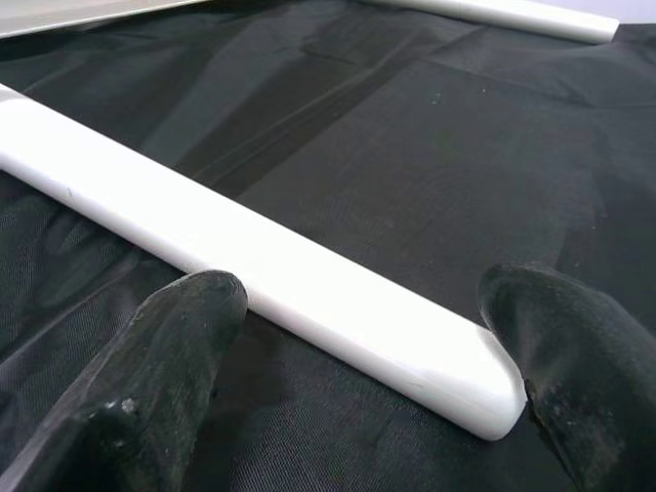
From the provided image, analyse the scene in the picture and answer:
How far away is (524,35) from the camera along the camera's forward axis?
43.0 centimetres

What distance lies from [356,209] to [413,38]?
285 mm

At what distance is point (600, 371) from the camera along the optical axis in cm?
6.3

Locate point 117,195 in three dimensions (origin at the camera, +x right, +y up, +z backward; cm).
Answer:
(-6.9, 1.5, -13.8)

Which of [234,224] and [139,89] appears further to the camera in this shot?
[139,89]

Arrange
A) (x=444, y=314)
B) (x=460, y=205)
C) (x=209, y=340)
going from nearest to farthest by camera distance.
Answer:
(x=209, y=340) → (x=444, y=314) → (x=460, y=205)

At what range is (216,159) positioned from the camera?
0.186m

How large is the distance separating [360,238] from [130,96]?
0.158 metres

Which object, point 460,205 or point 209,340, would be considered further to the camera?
point 460,205

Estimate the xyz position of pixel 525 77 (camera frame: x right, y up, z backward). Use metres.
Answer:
(0.153, 0.125, -0.316)

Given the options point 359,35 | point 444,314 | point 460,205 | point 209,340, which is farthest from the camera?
point 359,35

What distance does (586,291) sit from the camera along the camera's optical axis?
7.3cm

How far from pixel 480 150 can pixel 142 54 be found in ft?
0.736

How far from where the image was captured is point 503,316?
9.1 centimetres

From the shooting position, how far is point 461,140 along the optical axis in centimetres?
22.0

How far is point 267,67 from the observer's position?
281mm

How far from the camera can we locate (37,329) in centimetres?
12.0

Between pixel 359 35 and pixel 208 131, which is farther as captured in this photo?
pixel 359 35

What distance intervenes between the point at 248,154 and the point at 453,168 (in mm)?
97

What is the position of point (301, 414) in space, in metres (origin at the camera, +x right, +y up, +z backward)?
(-0.006, -0.044, -0.106)

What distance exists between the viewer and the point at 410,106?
0.822ft

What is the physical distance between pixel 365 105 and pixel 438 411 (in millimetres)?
190
